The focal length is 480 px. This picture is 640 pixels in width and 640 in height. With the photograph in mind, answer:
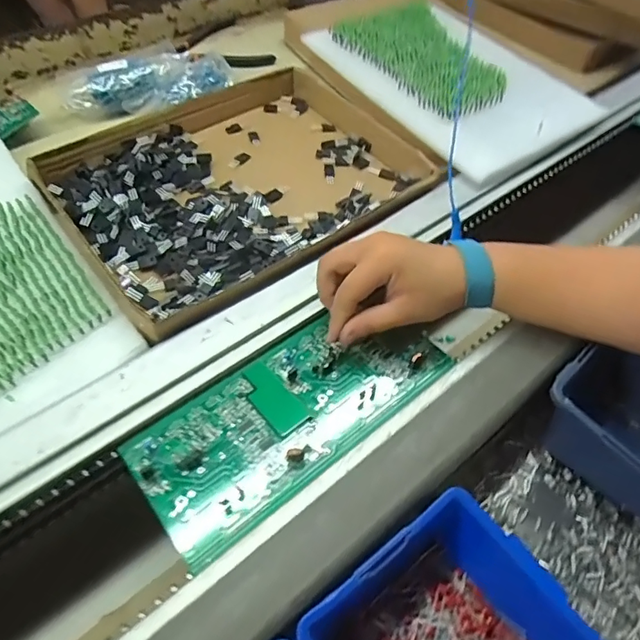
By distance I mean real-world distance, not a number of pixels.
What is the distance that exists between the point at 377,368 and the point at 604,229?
1.452 ft

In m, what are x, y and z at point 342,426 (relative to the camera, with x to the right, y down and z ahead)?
(0.015, 0.071, 0.318)

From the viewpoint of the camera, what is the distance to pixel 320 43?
57.2 cm

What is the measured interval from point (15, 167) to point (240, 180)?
8.16 inches

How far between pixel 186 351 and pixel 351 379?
120 millimetres

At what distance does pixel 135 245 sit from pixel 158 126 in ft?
0.513

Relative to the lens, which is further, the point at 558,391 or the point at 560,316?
the point at 560,316

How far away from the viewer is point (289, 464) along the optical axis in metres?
0.299

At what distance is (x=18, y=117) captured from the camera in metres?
0.477

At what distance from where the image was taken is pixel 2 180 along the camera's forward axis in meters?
0.430

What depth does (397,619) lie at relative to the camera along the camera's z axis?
0.280 m

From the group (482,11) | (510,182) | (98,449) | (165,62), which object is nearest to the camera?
(98,449)

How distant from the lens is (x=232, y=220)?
16.77 inches

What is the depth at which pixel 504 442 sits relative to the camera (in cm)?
36.1

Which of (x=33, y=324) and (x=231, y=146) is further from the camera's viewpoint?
(x=231, y=146)

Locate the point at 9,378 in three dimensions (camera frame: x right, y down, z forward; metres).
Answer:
(-0.214, 0.040, 0.328)

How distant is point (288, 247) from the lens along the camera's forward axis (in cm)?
40.6

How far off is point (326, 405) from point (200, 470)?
9.2 cm

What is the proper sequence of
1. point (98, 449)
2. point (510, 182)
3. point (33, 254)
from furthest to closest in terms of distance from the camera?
point (510, 182) → point (33, 254) → point (98, 449)

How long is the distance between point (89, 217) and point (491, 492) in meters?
0.390

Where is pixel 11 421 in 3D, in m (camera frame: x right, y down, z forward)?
(-0.196, 0.065, 0.303)

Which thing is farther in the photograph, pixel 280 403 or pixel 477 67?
pixel 477 67

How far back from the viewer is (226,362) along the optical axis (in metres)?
0.342
